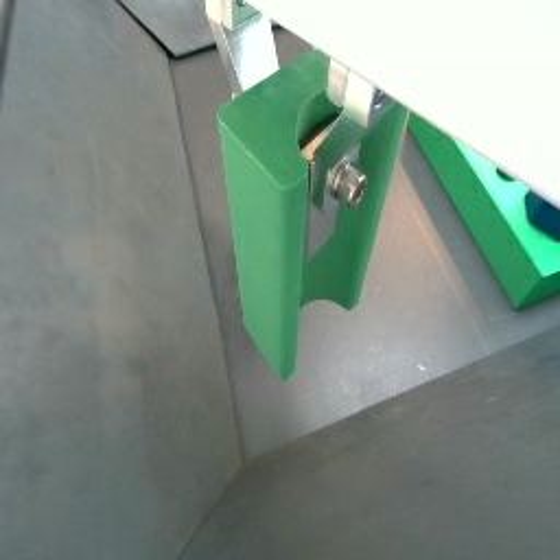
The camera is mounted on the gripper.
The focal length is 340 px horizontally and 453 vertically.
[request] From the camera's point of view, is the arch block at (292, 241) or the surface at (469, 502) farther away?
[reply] the surface at (469, 502)
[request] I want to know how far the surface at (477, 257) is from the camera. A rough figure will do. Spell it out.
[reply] thirty-eight centimetres
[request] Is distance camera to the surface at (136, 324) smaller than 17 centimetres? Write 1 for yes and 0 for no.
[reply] 0
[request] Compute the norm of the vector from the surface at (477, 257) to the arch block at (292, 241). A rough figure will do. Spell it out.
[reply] thirty-four centimetres
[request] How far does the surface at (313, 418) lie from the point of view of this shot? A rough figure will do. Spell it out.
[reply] thirty-two centimetres
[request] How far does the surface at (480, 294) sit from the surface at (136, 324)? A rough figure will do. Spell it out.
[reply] thirty-four centimetres
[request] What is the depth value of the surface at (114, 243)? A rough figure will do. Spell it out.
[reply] thirty-two centimetres
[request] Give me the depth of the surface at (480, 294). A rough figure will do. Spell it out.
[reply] thirty-six centimetres
